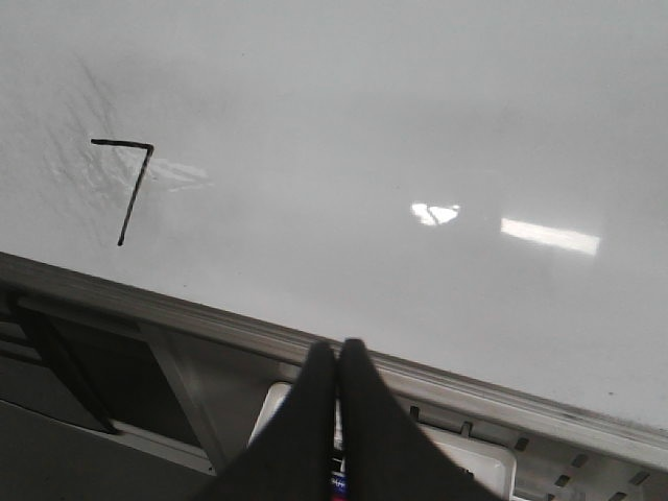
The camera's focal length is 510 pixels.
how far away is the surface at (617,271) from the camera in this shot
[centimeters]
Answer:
24.9 centimetres
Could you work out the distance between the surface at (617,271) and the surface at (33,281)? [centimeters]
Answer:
34.3 centimetres
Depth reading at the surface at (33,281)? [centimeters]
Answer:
33.4 centimetres
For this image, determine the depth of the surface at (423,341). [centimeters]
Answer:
27.8 centimetres
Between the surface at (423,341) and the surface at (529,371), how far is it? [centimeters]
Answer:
5.5 centimetres
